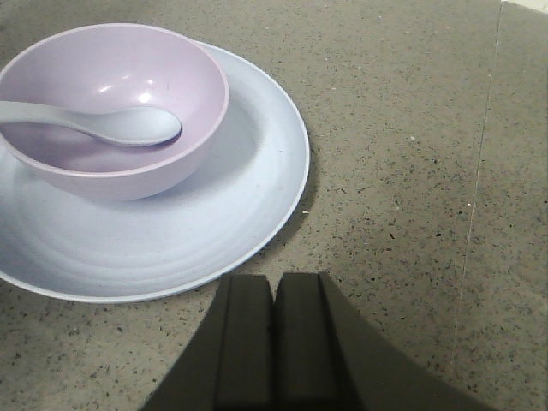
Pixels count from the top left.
* **farthest of pixel [209, 324] and pixel [259, 271]:** pixel [259, 271]
* **distance from camera to pixel [196, 235] (m):** 0.26
* **measured depth of pixel [274, 57] (m):** 0.39
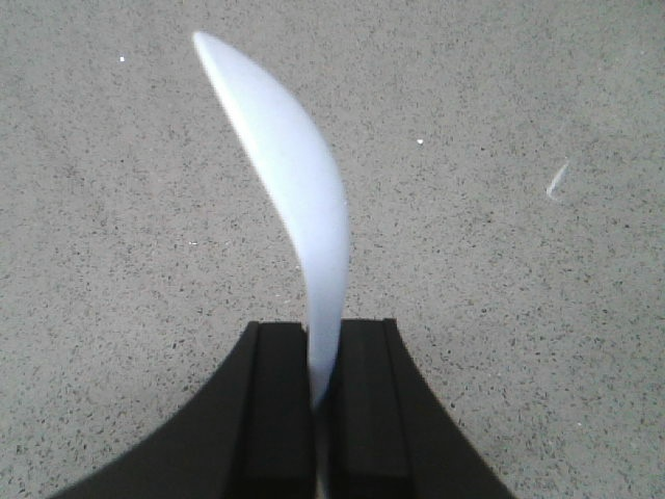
* **farthest of pixel [657, 17] and pixel [431, 149]:** pixel [657, 17]
* **distance from camera to pixel [387, 236] (m):** 0.38
* **measured depth of pixel [419, 28] (m):** 0.49
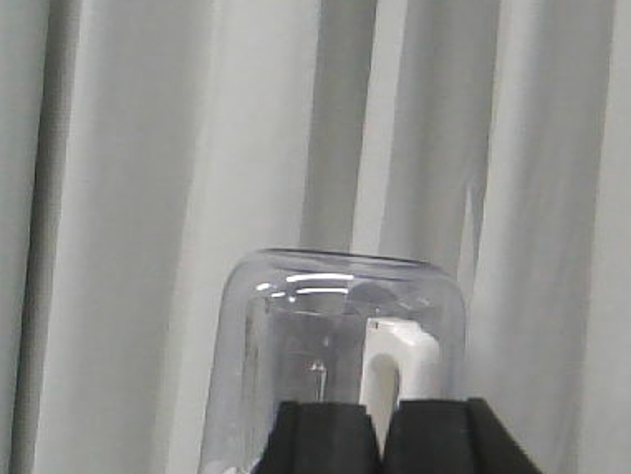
* **distance from camera to pixel [0, 68] (m):** 0.77
* **measured depth of pixel [139, 357] (m):** 0.78
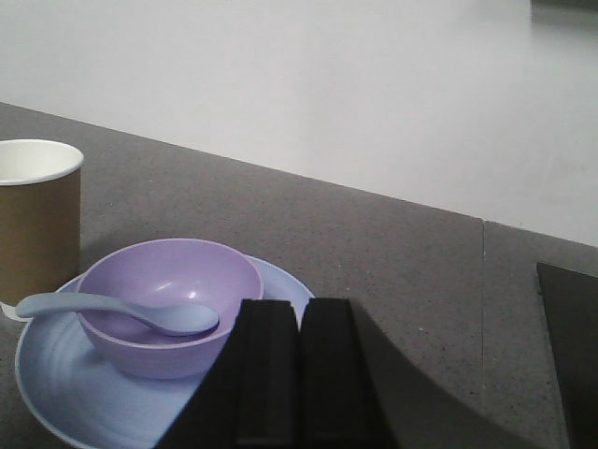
* **distance from camera to pixel [286, 94] (m):** 0.70
* **measured depth of pixel [149, 133] (m):** 0.82
